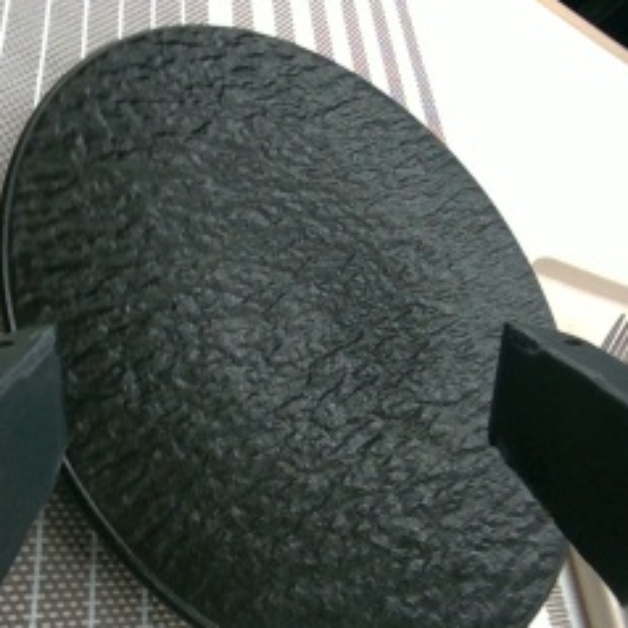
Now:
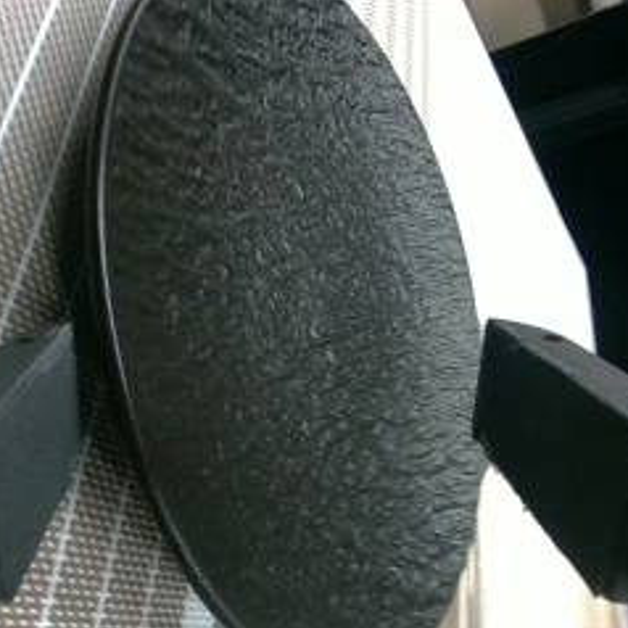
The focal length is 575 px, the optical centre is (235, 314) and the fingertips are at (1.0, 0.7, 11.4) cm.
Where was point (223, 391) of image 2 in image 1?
[211, 436]
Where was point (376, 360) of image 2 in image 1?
[408, 345]
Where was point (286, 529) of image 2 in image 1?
[316, 545]
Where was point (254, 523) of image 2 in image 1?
[270, 549]
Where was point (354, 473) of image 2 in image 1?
[404, 467]
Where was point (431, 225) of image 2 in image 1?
[438, 187]
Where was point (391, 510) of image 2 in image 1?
[463, 492]
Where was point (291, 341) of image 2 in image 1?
[289, 363]
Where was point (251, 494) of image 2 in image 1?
[264, 523]
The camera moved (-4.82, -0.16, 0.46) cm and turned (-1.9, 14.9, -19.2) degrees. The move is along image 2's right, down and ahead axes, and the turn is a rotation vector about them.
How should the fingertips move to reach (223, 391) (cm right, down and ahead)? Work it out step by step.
Same point in image 1: (211, 436)
Lens distortion: small
Without the rotation = (211, 436) rotated by (1.9, -14.9, 19.2) degrees = (21, 381)
Parallax in x = 21 - 223 = -202 px
Pixels from centre = 21 - 235 = -214 px
Depth = (focal length * move right - pixels from centre * move ahead) / parallax = (575 * (-4.82) - (-214) * 0.46) / (-202) = (-2771.5 - (-98.44)) / (-202) = -2673.06 / (-202) = 13.2 cm
Right of the camera = (x - centre x) * depth / focal length = (223 - 235) * 13.2 / 575 = -0.3 cm
Down from the camera = (y - centre y) * depth / focal length = (391 - 314) * 13.2 / 575 = 1.8 cm
Offset = (right, down, depth) - fingertips = (-0.3, 1.8, 13.2) - (1.0, 0.7, 11.4) = (-1.3, 1.1, 1.8) cm
Would the fingertips close on that exact spot? maybe
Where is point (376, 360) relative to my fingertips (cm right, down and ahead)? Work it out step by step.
Same point in image 1: (408, 345)
Lens distortion: small
Without the rotation = (408, 345) rotated by (1.9, -14.9, 19.2) degrees = (240, 354)
Parallax in x = 240 - 376 = -136 px
Pixels from centre = 240 - 235 = 5 px
Depth = (focal length * move right - pixels from centre * move ahead) / parallax = (575 * (-4.82) - 5 * 0.46) / (-136) = (-2771.5 - 2.3) / (-136) = -2773.8 / (-136) = 20.4 cm
Right of the camera = (x - centre x) * depth / focal length = (376 - 235) * 20.4 / 575 = 5.0 cm
Down from the camera = (y - centre y) * depth / focal length = (360 - 314) * 20.4 / 575 = 1.6 cm
Offset = (right, down, depth) - fingertips = (5.0, 1.6, 20.4) - (1.0, 0.7, 11.4) = (4.0, 0.9, 9.0) cm
Would the fingertips close on that exact spot? no
